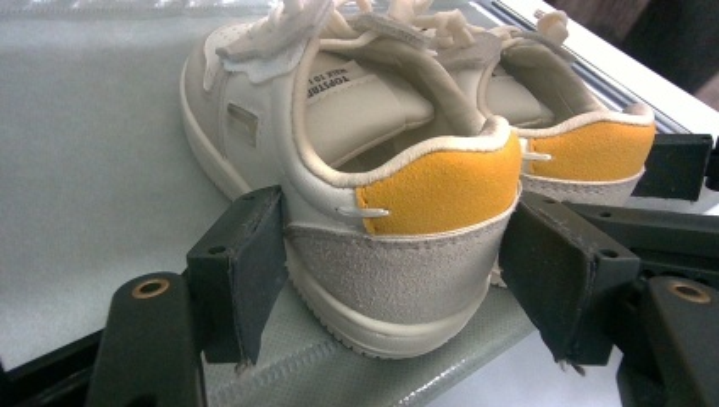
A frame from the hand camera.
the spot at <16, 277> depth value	10.5 cm
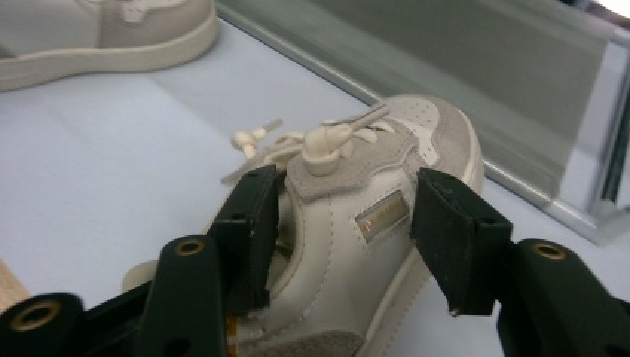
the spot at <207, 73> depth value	22.6 cm
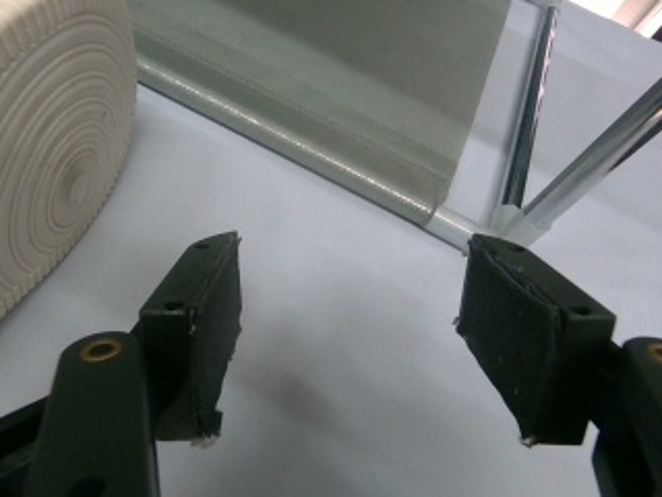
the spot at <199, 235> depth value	15.0 cm
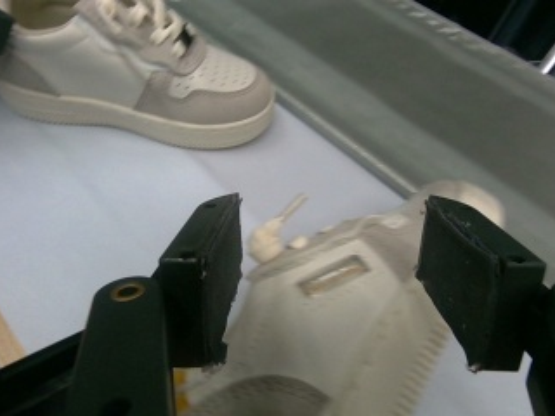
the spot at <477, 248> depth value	7.4 cm
